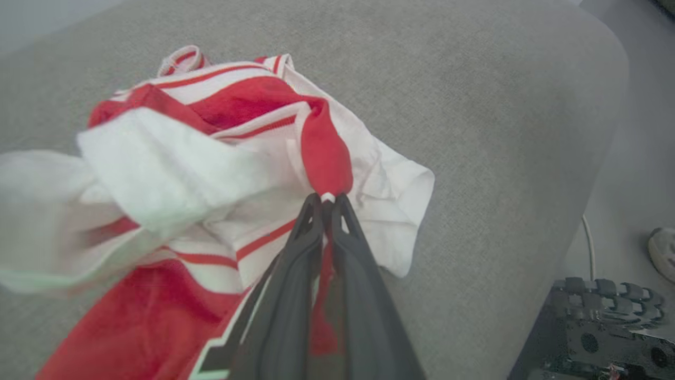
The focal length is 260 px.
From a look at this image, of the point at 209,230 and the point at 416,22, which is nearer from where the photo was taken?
the point at 209,230

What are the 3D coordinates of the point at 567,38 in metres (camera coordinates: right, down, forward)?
(0.260, -0.162, 0.275)

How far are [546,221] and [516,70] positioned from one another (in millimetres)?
153

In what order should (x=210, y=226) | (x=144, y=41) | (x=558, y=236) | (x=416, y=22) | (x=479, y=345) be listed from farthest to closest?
(x=416, y=22) → (x=144, y=41) → (x=558, y=236) → (x=479, y=345) → (x=210, y=226)

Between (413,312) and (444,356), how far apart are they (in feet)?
0.09

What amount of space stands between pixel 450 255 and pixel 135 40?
0.31 m

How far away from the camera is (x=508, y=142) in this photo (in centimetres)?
20.3

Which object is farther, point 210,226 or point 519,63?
point 519,63

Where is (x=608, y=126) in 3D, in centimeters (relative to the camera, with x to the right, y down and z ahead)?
(25.1, -5.1, 22.4)

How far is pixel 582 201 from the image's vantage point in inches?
7.48

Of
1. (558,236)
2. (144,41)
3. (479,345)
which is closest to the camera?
(479,345)

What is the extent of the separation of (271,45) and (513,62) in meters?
0.23

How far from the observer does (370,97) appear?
20.4cm

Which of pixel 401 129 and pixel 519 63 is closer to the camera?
pixel 401 129

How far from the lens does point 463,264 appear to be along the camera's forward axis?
0.521 feet

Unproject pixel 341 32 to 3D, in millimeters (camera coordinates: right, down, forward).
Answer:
(5, -139, 239)

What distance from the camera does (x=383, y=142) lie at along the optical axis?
0.19 meters

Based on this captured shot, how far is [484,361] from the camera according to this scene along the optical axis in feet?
0.45

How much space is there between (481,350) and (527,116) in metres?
0.19

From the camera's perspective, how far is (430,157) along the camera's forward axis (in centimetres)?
18.8

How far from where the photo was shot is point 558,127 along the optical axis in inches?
8.48

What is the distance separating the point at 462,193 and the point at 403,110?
0.252 feet

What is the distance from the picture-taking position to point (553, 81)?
241mm
